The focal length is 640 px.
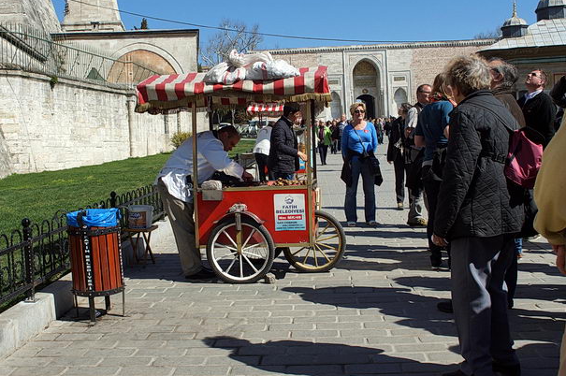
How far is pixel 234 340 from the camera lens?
518cm

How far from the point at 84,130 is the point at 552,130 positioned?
68.3 ft

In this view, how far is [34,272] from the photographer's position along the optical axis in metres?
5.80

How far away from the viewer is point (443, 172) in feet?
13.2

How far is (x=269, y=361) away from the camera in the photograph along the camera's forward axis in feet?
15.4

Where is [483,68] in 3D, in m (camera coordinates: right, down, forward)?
(1.32, -0.79, 4.21)

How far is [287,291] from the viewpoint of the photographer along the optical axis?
6774 millimetres

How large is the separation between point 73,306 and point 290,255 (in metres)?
2.57

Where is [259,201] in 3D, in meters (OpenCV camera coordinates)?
(-0.27, 0.15, 7.22)

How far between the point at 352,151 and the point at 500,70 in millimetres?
4962

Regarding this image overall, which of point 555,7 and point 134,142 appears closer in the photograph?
point 555,7

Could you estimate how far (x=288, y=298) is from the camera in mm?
6466

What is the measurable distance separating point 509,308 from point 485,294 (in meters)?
2.00

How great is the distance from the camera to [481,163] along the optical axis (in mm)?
4017

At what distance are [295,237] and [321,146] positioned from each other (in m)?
21.2

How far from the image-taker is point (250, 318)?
5807mm

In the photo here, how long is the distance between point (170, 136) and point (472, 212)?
32.3 meters

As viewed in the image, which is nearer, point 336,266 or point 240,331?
point 240,331

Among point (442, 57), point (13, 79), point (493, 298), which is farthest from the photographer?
point (442, 57)

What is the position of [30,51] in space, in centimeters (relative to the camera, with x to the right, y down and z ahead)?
(-1001, -540, 2499)

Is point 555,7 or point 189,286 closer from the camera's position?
point 189,286

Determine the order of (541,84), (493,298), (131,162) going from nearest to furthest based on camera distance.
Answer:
1. (493,298)
2. (541,84)
3. (131,162)

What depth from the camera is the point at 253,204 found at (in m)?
7.23
